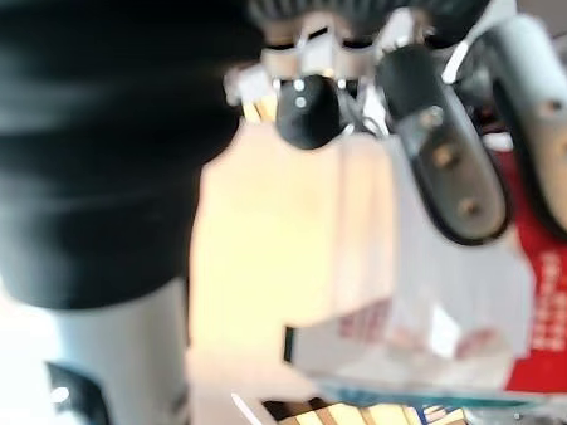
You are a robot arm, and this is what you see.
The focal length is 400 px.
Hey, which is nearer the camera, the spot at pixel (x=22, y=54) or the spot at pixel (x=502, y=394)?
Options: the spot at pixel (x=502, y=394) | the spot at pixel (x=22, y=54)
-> the spot at pixel (x=22, y=54)
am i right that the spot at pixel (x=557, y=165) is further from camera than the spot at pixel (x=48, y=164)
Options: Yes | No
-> Yes
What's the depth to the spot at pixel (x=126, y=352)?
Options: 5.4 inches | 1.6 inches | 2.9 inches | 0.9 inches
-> 2.9 inches
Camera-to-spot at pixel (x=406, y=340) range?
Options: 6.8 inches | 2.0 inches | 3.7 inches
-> 3.7 inches
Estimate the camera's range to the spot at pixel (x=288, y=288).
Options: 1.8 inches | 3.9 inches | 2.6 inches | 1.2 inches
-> 3.9 inches
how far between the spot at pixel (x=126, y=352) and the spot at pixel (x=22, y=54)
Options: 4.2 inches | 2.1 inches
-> 2.1 inches
